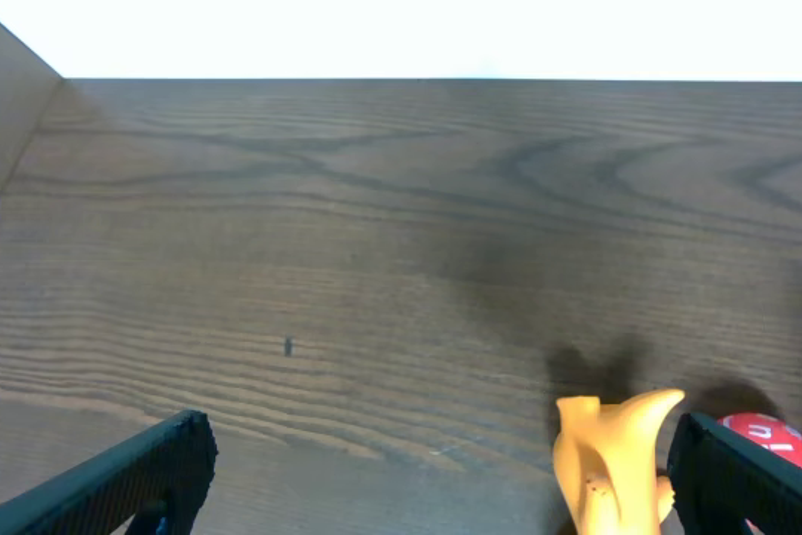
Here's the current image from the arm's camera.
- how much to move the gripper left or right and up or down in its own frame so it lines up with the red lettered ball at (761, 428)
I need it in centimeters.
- It's 19 centimeters right and 13 centimeters down in the gripper's frame.
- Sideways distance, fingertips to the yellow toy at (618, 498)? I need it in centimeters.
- Looks like 10 centimeters right.
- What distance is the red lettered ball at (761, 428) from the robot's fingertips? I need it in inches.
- That's about 10 inches.
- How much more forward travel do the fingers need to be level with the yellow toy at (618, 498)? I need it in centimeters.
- About 11 centimeters, forward only.
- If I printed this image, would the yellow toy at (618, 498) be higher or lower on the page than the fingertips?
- In the image, the yellow toy at (618, 498) appears lower than the fingertips.
